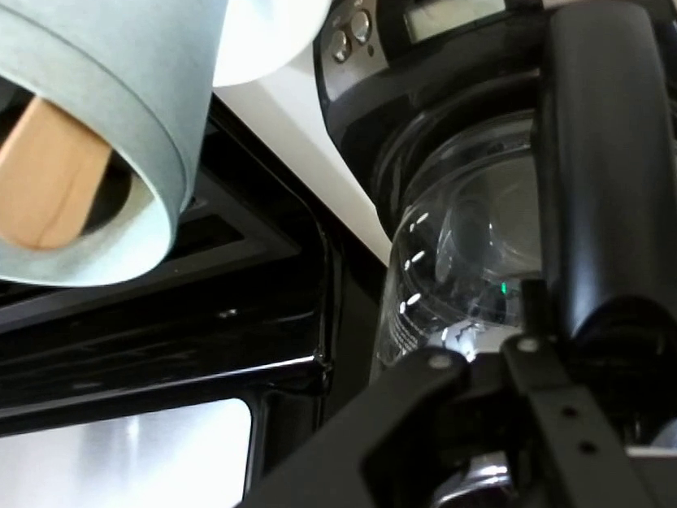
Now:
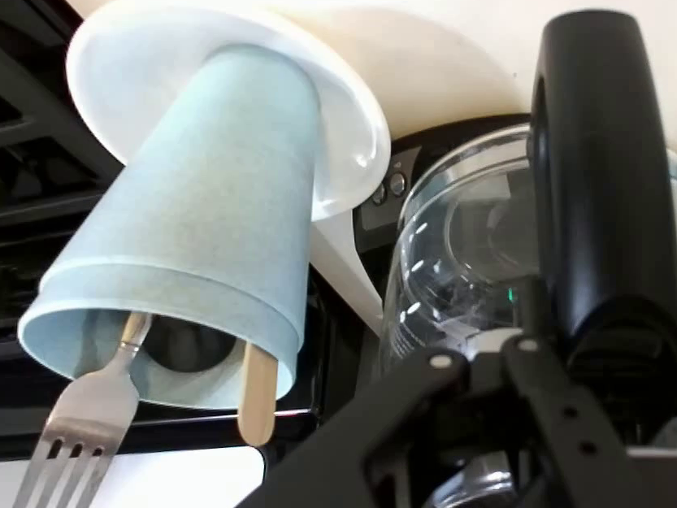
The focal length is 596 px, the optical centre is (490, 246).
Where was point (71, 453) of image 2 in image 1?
out of view
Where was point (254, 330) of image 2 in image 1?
[49, 86]
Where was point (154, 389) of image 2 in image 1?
[4, 261]
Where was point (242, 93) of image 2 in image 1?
out of view
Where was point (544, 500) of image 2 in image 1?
on the gripper
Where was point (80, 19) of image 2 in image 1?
out of view
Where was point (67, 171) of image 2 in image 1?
out of view
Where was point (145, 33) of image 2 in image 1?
out of view
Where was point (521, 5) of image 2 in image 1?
out of view
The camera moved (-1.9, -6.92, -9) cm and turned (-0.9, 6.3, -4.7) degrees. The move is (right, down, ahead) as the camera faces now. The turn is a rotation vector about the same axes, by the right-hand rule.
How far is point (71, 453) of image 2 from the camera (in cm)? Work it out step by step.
Match in image 1: out of view, so can't triangulate
Estimated depth ≈ 22.1 cm
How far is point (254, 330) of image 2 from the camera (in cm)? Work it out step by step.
Match in image 1: (49, 86)
Lens distortion: small
With the camera's turn undone = (49, 86) rotated by (0.9, -6.3, 4.7) degrees = (-47, 18)
Parallax in y = 18 − 330 = -312 px
Pixels from centre = 18 − 246 = -228 px
Depth = (focal length × move down − pixels from centre × move ahead) ÷ parallax = (596 × (-6.92) − (-228) × (-9)) ÷ (-312) = (-4124.32 − 2052) ÷ (-312) = -6176.32 ÷ (-312) = 19.8 cm
